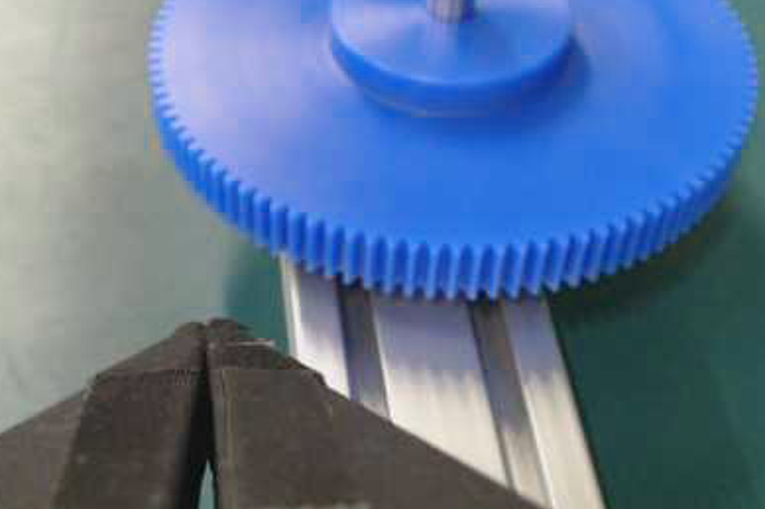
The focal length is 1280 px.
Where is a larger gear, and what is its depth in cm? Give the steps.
Location: (537, 193)
Endpoints: (156, 108), (755, 79)
Size in the image = √((755 - 156)² + (108 - 79)²) = 600 px
True size ≈ 14.7 cm
Distance = focal length · true size / size in the image = 1280 · 14.7 / 600 = 31.4 cm
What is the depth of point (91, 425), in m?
0.12
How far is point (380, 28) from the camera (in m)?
0.32
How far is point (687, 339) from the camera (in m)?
0.33
